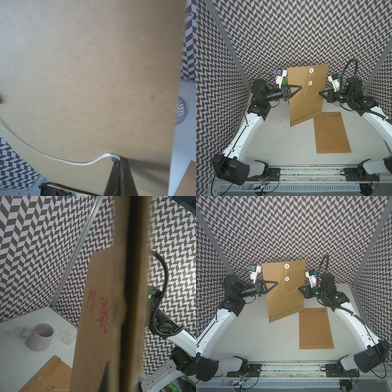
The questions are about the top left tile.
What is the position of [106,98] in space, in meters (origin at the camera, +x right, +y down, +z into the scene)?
(0.005, 0.000, 0.059)

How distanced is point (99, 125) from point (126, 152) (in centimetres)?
3.1

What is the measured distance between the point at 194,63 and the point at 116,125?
0.518 metres

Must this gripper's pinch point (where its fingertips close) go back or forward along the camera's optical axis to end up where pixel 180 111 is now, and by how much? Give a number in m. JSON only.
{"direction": "forward", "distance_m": 0.315}

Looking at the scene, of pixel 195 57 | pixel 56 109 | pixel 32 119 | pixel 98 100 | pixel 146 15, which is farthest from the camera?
pixel 195 57

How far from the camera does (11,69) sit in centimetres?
7.3

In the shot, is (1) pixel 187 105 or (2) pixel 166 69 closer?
(2) pixel 166 69

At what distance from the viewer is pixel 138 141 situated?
0.070 m

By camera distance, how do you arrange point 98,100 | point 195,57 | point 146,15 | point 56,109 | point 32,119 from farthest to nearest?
1. point 195,57
2. point 32,119
3. point 56,109
4. point 98,100
5. point 146,15

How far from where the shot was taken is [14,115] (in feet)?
0.367

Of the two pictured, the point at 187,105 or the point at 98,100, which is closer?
the point at 98,100

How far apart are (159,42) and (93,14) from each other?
0.085ft

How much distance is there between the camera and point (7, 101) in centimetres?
10.0

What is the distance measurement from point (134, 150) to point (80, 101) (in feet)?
0.166

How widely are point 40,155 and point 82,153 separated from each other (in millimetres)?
82

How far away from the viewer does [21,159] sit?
662 mm

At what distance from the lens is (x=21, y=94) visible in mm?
85

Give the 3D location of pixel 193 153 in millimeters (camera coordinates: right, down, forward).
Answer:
(310, 169, 312)

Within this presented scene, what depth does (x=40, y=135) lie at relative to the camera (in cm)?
12.1

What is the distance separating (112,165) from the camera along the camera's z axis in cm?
10.0

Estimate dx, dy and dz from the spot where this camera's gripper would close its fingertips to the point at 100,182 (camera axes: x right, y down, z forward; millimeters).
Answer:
(-14, 47, 46)

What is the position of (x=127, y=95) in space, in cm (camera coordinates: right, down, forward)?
(1.5, -0.1, 5.3)

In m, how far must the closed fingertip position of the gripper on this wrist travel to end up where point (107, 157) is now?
0.011

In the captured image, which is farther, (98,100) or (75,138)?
(75,138)

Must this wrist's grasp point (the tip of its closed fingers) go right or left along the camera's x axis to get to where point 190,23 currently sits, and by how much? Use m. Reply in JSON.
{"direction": "right", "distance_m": 0.279}

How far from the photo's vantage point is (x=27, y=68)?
0.068 m

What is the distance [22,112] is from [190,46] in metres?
0.520
